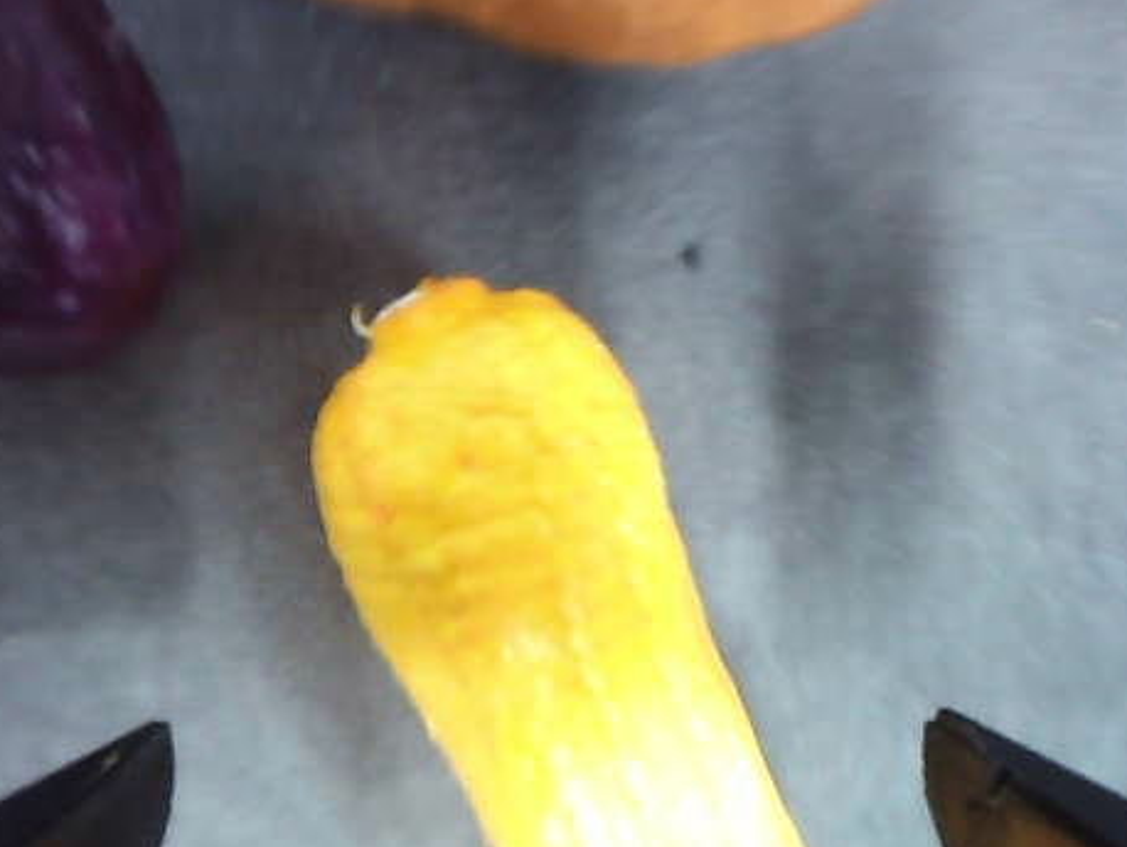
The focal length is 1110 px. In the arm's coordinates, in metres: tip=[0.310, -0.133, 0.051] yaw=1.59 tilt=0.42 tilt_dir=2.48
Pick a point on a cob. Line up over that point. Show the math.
Cob: pixel (559, 700)
Spot straight below the gripper: (538, 741)
Gap right in the image: about 0.003 m
Gap up in the image: about 0.006 m
Image right, in the arm's axes = (cos(yaw), sin(yaw)) = (cos(1.59), sin(1.59)) = (-0.019, 1.000)
Image up, in the arm's axes = (-sin(yaw), cos(yaw)) = (-1.000, -0.019)
Move = gap right * image right + gap up * image up = 0.003 * (-0.019, 1.000) + 0.006 * (-1.000, -0.019) = (-0.006, 0.003) m
New position = tip + move = (0.310, -0.133) + (-0.006, 0.003) = (0.304, -0.130) m
Distance to move = sqrt((-0.006)^2 + 0.003^2) = 0.007 m
Lined up before the move (within 0.02 m)? 0.007 < 0.02, so yes
